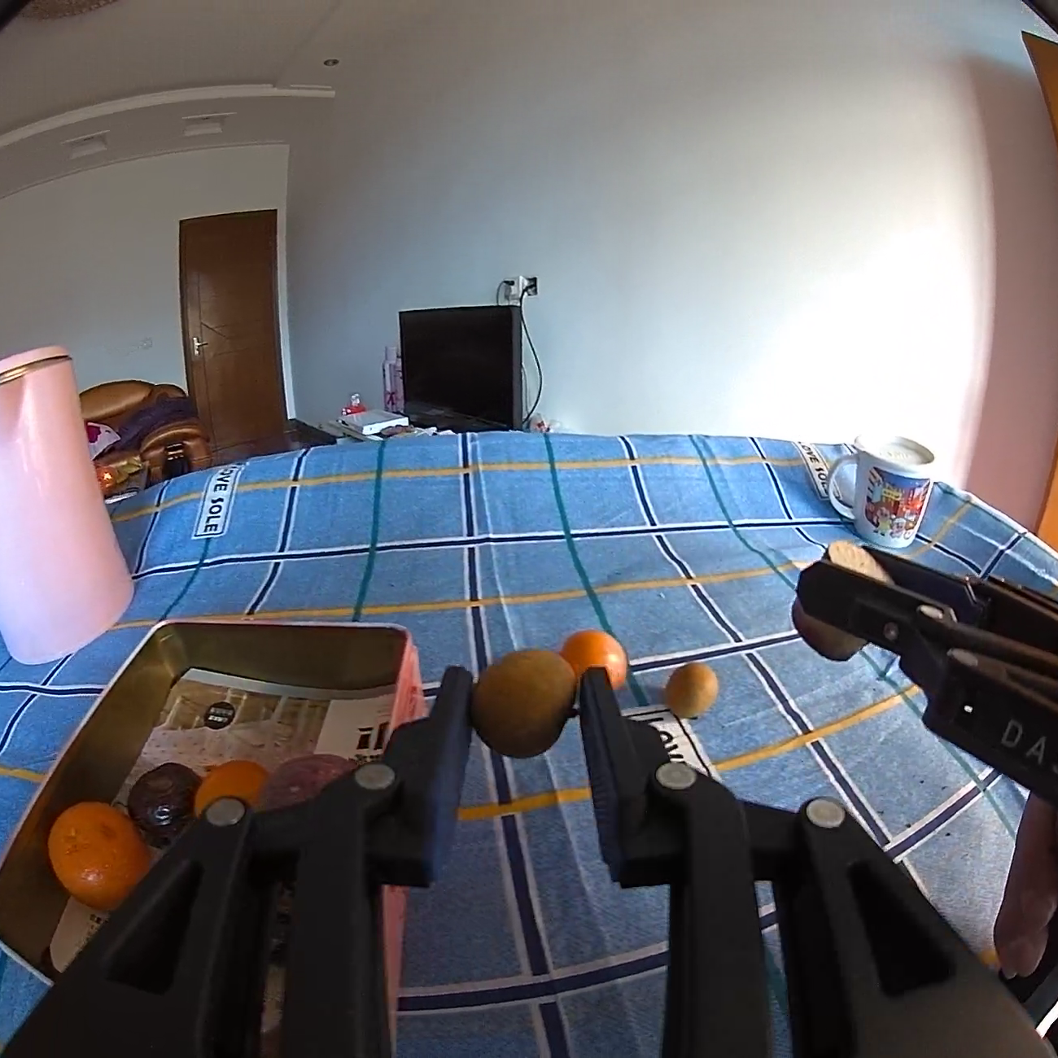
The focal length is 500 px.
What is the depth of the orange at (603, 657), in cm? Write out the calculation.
Actual size ≈ 3.4 cm
Endpoints: (562, 647), (627, 664)
Apparent size = sqrt((627 - 562)^2 + (664 - 647)^2) = 67 px
Distance = focal length * actual size / apparent size = 500 * 3.4 / 67 = 25.4 cm
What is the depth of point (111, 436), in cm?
232.8
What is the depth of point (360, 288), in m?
2.544
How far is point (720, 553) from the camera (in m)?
0.388
